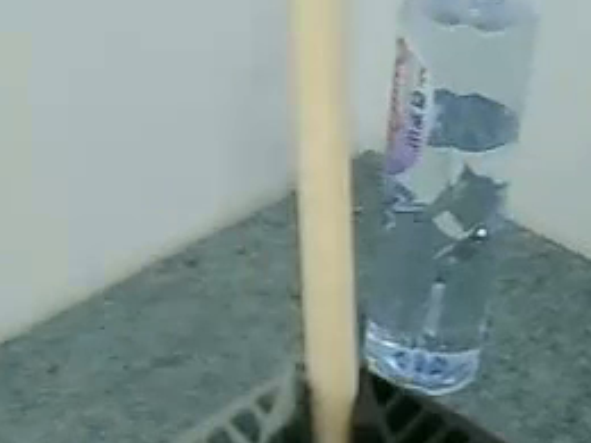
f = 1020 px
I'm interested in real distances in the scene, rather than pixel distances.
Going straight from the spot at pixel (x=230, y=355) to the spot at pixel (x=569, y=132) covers 25.4 centimetres.
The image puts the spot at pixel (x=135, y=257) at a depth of 61.4 centimetres.
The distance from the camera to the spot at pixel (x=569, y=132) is 63.0 centimetres.
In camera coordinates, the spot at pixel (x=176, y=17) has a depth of 56.5 centimetres.
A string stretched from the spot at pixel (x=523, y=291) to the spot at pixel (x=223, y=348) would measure 18.5 centimetres.
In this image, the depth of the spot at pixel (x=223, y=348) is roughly 55.7 centimetres.
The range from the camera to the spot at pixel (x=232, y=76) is 61.8 centimetres.
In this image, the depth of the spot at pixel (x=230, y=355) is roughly 55.2 centimetres.
